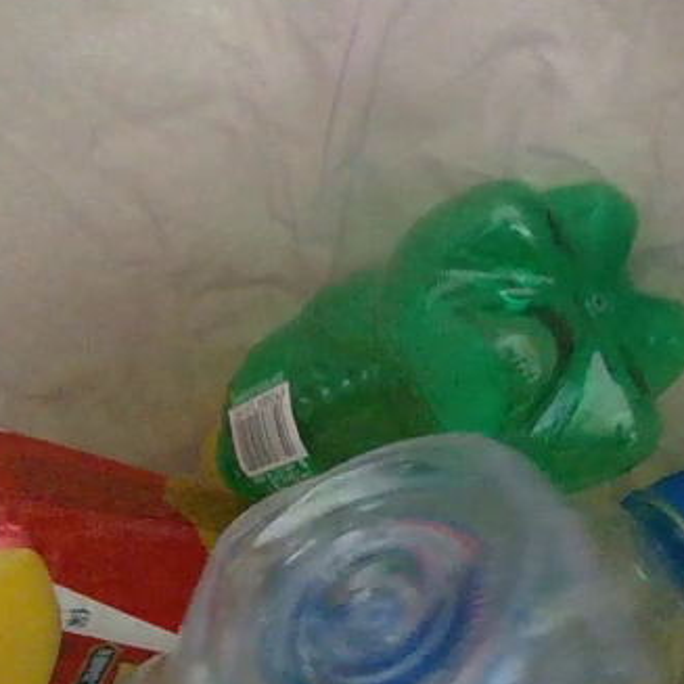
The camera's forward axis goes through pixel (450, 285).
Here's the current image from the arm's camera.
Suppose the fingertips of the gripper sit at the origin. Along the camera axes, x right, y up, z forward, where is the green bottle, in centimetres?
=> [0.7, 2.8, 4.7]
